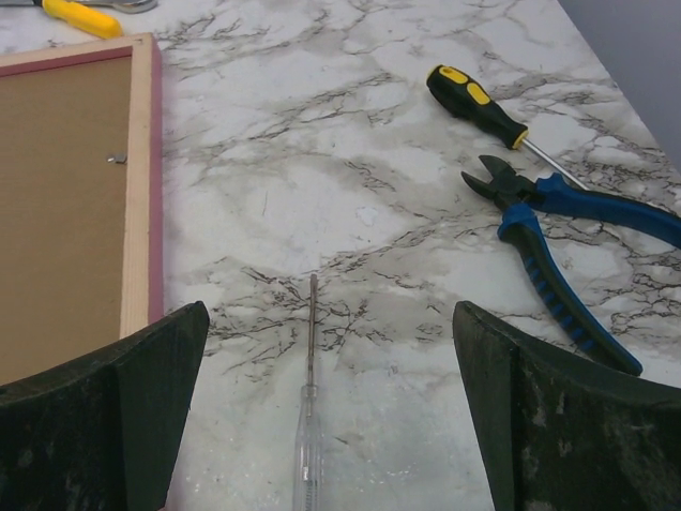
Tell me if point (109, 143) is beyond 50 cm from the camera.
no

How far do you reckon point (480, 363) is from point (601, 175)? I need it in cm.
about 23.0 cm

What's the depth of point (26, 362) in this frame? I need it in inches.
about 8.8 in

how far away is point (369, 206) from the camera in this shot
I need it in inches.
about 10.9 in

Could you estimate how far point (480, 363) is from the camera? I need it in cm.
about 11.8 cm

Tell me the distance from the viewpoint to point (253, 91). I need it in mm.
about 334 mm

